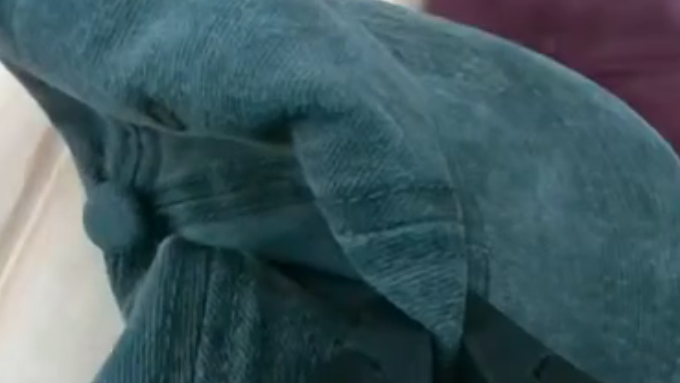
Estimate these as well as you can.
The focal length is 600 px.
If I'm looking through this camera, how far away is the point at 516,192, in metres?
Looks like 0.113 metres.
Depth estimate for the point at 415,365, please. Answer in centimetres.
7.0 centimetres.
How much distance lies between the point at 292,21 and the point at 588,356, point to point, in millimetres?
Roughly 81 millimetres in a straight line.
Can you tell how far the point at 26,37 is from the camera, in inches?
I'd estimate 4.1 inches.
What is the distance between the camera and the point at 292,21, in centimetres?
Estimated at 9.5 centimetres.
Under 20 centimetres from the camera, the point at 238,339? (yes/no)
Yes.
